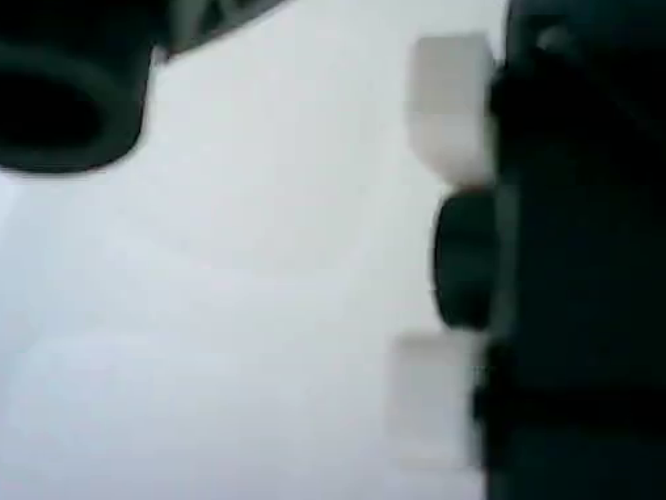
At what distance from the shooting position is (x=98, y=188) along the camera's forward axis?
25.1cm

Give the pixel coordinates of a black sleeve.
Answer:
(28, 88)

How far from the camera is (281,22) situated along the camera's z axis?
9.69 inches

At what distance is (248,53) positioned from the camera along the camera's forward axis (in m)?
0.247

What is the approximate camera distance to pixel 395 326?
0.866 ft

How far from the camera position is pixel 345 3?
0.246 m

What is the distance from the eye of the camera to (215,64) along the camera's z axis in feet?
0.810

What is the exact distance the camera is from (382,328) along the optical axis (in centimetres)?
26.3
